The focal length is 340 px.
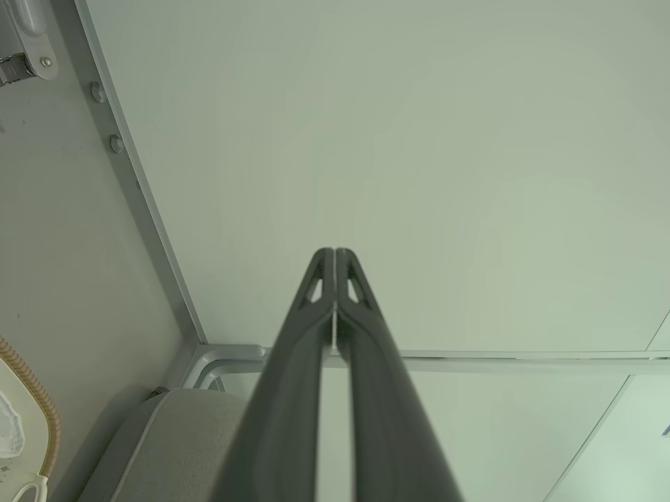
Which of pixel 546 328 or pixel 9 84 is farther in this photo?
pixel 546 328

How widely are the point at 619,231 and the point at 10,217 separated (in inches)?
40.39

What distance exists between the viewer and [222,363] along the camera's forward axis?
0.97 meters

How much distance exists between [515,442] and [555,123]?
1006mm

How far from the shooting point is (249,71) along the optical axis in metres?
0.54

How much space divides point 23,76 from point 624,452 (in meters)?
1.75

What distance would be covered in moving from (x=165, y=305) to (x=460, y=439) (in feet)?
3.25

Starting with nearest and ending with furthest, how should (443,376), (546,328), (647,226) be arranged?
(647,226)
(546,328)
(443,376)

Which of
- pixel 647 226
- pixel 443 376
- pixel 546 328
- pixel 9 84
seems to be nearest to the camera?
pixel 9 84

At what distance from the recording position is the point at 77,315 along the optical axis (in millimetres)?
588

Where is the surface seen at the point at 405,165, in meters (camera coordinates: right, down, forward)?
(0.129, -0.155, 0.610)

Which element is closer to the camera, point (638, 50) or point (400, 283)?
point (638, 50)

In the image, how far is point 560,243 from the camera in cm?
66.7

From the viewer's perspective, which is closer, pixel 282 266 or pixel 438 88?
pixel 438 88

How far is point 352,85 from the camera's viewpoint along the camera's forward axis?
0.54m

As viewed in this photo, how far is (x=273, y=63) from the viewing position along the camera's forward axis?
52.9 centimetres

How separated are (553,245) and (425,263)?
247 millimetres

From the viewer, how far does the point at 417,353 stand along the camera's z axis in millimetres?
909

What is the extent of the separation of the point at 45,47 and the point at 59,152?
173mm

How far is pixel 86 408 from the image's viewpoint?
60.9 centimetres

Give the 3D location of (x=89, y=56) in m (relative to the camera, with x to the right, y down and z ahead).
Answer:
(-0.459, -0.366, 0.594)

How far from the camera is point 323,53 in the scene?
516mm

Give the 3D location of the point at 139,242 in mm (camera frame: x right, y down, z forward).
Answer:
(-448, -19, 766)
